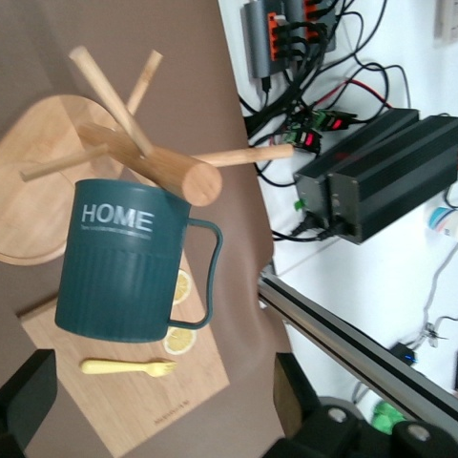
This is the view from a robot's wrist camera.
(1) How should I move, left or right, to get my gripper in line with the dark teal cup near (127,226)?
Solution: Relative to the end effector, the dark teal cup near (127,226) falls on the left.
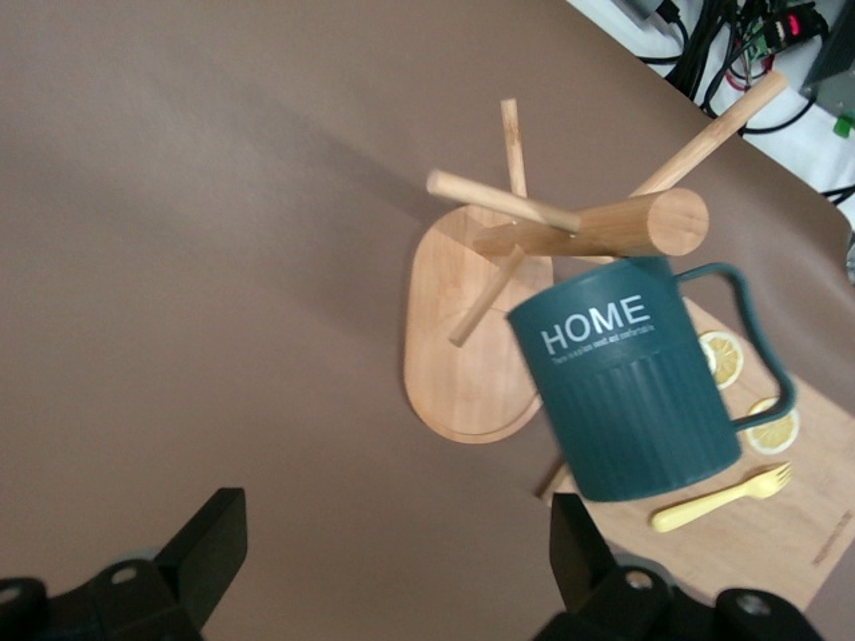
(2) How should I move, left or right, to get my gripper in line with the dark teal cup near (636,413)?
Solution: Relative to the end effector, the dark teal cup near (636,413) falls on the right.
